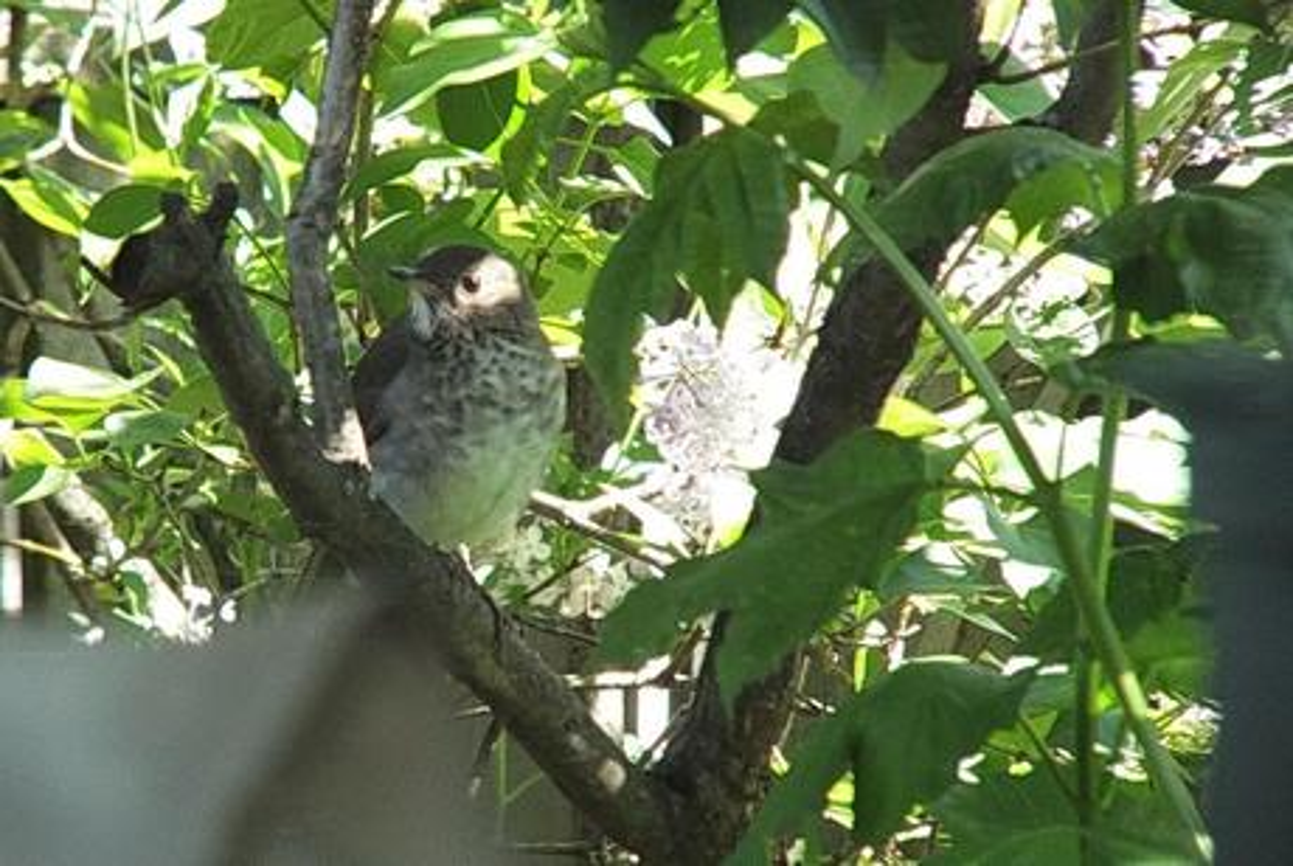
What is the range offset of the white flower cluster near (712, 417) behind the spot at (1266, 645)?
0.63 metres
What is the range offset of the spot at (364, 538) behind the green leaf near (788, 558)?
0.22 metres
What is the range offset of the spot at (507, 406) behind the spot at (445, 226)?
0.33 metres
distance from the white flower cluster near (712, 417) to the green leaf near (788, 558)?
0.39 metres
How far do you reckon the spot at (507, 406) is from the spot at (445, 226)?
0.33 metres
